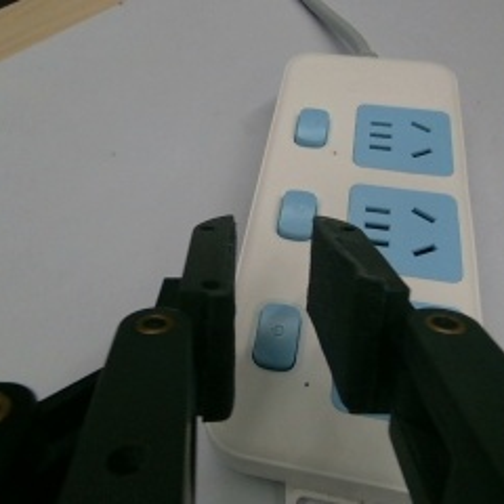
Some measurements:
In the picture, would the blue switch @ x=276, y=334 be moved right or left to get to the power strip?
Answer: Right
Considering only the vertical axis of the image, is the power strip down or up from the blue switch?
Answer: Up
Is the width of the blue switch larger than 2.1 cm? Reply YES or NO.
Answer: NO
